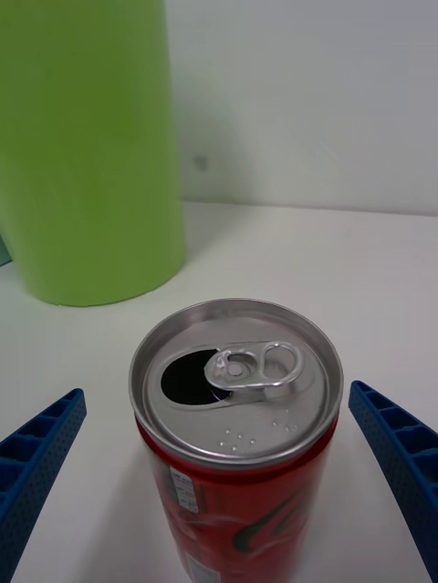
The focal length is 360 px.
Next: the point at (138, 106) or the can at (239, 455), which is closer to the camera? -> can at (239, 455)
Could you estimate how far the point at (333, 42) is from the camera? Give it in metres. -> 0.320
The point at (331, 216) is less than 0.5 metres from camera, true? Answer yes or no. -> Yes
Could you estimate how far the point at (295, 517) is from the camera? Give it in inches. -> 3.8
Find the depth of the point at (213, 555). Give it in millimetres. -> 100
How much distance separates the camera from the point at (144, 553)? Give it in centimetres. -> 14.5
